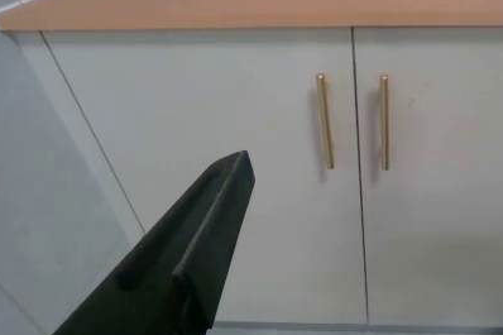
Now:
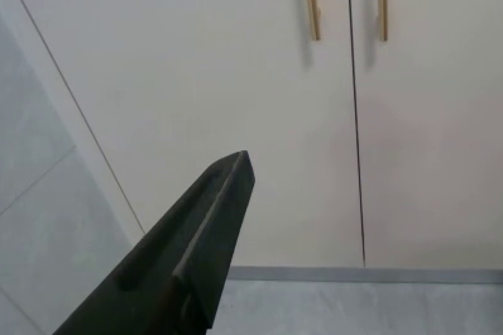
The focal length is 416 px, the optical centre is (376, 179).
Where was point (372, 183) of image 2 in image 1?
[375, 262]
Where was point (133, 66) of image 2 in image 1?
[176, 179]
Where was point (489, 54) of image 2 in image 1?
[473, 174]
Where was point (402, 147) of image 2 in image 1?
[401, 237]
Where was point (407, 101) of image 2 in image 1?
[405, 205]
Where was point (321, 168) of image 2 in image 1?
[332, 251]
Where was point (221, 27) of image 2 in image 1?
[252, 154]
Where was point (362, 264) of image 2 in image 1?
[365, 321]
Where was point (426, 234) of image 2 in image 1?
[421, 299]
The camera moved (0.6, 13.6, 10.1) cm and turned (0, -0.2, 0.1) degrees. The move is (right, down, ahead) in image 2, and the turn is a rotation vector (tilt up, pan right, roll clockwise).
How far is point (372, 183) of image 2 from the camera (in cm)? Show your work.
In image 1: (375, 262)
Lens distortion: small
Without the rotation = (375, 262) rotated by (0, 0.2, -0.1) degrees = (377, 262)
Parallax in y = 262 - 183 = 79 px
Pixels from centre = 262 - 179 = 83 px
Depth = (focal length * move down - pixels from centre * move ahead) / parallax = (416 * 13.6 - 83 * 10.1) / 79 = (5657.6 - 838.3) / 79 = 4819.3 / 79 = 61.0 cm
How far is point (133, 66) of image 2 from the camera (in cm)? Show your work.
In image 1: (176, 179)
Lens distortion: small
Without the rotation = (176, 179) rotated by (0, 0.2, -0.1) degrees = (178, 179)
Parallax in y = 179 - 66 = 113 px
Pixels from centre = 179 - 179 = 0 px
Depth = (focal length * move down - pixels from centre * move ahead) / parallax = (416 * 13.6 - 0 * 10.1) / 113 = (5657.6 - 0) / 113 = 5657.6 / 113 = 50.1 cm
